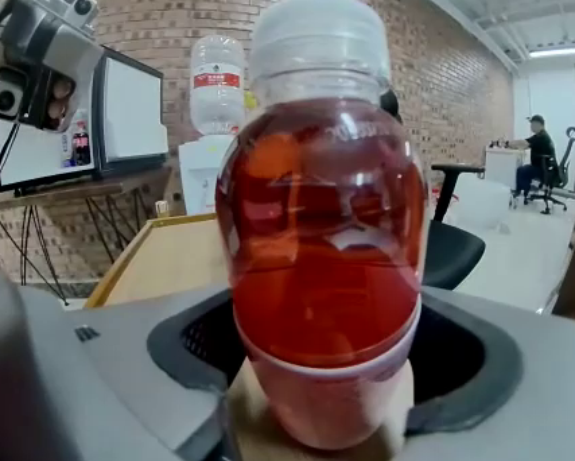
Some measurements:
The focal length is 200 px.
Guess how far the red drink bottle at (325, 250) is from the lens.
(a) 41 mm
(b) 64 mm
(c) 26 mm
(b)
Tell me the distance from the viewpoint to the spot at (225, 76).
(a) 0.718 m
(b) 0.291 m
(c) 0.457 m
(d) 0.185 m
(a)
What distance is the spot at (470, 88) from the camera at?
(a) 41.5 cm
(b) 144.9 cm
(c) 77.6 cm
(b)
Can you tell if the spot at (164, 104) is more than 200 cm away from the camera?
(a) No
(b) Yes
(a)
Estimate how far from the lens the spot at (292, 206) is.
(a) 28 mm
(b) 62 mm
(b)
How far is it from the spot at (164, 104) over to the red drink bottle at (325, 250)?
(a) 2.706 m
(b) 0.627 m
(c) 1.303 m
(c)
